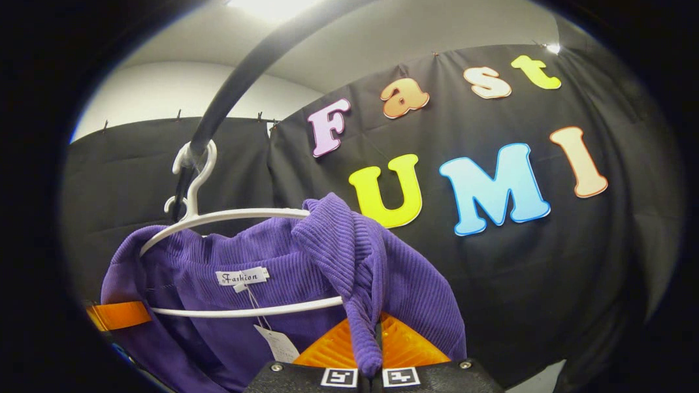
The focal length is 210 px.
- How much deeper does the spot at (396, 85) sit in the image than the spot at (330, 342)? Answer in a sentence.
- How much farther the spot at (396, 85) is than the spot at (330, 342) from the camera: 85.9 cm.
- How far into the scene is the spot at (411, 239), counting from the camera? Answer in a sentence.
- In this image, the depth of the spot at (411, 239) is roughly 81.1 cm.
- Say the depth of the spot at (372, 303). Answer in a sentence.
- The estimated depth of the spot at (372, 303) from the camera is 11.5 cm.
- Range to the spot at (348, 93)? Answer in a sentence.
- By my estimate, the spot at (348, 93) is 112.3 cm from the camera.
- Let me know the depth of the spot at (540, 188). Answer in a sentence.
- The spot at (540, 188) has a depth from the camera of 53.5 cm.
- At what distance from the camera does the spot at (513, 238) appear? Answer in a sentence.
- The distance from the camera to the spot at (513, 238) is 57.8 cm.
